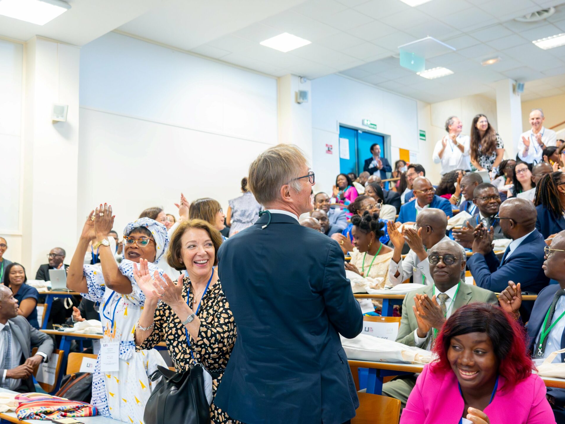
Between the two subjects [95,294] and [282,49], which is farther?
[282,49]

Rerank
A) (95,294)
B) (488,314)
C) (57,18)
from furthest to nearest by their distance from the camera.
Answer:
(57,18) → (95,294) → (488,314)

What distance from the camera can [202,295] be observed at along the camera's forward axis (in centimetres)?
238

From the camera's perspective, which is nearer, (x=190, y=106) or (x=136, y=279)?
(x=136, y=279)

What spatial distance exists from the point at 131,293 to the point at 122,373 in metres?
0.39

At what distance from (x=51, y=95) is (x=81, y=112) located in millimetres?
563

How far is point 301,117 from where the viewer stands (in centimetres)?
1123

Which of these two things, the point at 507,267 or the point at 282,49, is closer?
the point at 507,267

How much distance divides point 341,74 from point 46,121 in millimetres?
6544

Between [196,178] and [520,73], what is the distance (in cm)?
763

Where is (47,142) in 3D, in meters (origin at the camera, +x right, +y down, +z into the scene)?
(-3.28, -0.97, 7.90)

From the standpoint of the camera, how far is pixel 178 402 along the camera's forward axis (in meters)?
2.12

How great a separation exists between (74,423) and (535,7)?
871 cm

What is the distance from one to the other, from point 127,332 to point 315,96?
9.66 m

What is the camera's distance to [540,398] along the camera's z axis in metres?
1.85

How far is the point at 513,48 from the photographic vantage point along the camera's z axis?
10849 millimetres

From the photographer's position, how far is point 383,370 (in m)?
2.81

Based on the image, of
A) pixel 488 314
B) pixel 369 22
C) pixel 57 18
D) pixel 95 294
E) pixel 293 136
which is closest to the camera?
pixel 488 314

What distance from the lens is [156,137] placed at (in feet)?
30.6

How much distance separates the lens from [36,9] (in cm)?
718

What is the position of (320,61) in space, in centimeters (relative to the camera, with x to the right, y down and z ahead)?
(71, -278, 1044)

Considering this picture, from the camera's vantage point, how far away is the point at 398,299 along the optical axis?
404 cm

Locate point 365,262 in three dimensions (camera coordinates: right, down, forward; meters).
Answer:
(0.74, 0.45, 5.06)
